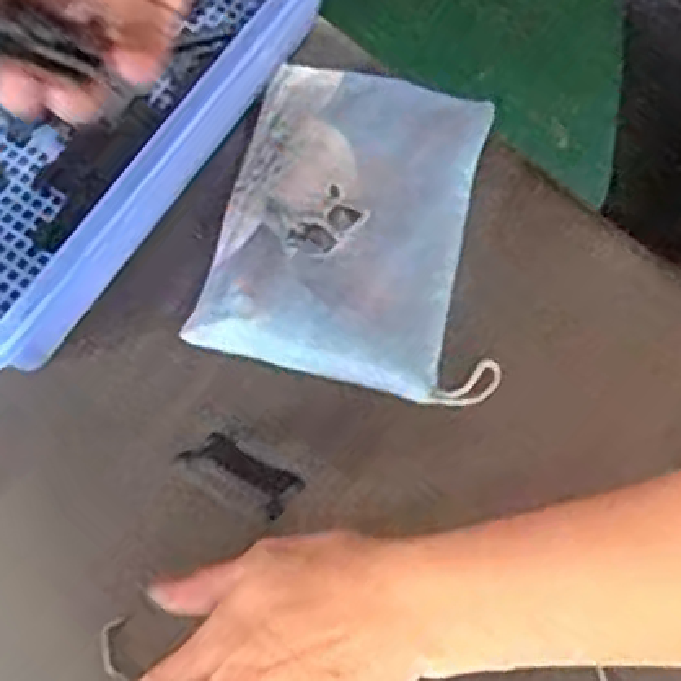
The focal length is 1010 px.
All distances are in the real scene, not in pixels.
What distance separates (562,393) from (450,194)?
0.110 metres

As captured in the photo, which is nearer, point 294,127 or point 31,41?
point 31,41

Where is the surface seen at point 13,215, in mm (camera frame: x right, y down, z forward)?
(-170, -65, 512)

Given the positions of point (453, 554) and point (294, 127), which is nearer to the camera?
point (453, 554)

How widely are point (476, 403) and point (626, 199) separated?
1.202ft

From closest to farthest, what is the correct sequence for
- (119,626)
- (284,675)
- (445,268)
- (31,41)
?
(31,41)
(284,675)
(119,626)
(445,268)

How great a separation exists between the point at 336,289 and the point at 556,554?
0.600ft

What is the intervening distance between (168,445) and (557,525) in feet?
0.655

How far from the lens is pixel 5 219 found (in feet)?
1.681

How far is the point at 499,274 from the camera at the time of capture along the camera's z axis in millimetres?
512

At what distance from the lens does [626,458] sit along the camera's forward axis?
0.479 m

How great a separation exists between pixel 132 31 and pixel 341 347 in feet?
0.562

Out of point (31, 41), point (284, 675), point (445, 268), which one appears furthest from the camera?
point (445, 268)

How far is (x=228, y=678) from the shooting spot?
16.07 inches

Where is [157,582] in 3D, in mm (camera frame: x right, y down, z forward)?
(-80, 105, 440)

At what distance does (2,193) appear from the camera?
0.515 m

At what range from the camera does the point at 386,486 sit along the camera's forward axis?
0.472 metres

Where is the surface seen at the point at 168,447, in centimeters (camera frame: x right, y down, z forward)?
(-8.1, 5.0, 47.4)

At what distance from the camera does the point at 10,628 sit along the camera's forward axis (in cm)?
44.9

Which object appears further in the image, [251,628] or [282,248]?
[282,248]

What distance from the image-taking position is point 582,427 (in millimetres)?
485

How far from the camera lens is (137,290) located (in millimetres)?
501

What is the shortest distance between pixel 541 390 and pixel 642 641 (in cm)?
18.5
